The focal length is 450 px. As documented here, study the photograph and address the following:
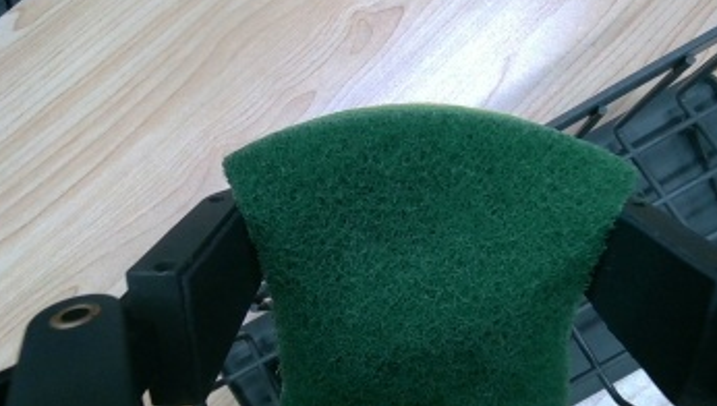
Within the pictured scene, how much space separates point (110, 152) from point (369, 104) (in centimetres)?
14.8

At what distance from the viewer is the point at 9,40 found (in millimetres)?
282

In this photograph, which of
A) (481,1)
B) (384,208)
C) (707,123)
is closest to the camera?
(384,208)

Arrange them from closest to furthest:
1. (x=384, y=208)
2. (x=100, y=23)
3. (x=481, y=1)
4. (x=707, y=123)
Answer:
(x=384, y=208) < (x=707, y=123) < (x=481, y=1) < (x=100, y=23)

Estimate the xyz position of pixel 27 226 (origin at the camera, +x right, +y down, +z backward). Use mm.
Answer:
(-184, 13, -257)

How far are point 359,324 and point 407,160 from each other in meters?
0.031

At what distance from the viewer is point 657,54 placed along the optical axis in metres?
0.214

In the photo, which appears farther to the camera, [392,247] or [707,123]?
[707,123]

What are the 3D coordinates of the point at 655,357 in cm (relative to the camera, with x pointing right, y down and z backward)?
(5.0, 2.6, -7.5)

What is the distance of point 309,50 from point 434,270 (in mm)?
196

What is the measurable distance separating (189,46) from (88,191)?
0.099 m

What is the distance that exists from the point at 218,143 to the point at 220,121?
0.013 meters

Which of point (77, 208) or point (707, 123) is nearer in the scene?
point (707, 123)

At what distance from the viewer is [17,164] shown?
265 mm

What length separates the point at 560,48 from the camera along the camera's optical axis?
0.223 m

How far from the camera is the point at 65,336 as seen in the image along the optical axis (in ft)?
0.204

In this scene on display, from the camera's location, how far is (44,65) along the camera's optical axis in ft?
0.899

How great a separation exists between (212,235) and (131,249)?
19.3 centimetres

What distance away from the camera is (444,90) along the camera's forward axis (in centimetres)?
22.9

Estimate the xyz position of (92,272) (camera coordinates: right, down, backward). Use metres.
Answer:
(-0.142, 0.037, -0.245)

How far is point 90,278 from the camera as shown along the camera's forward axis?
0.804 feet

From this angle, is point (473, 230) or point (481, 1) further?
point (481, 1)

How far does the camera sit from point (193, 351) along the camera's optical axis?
0.233 feet
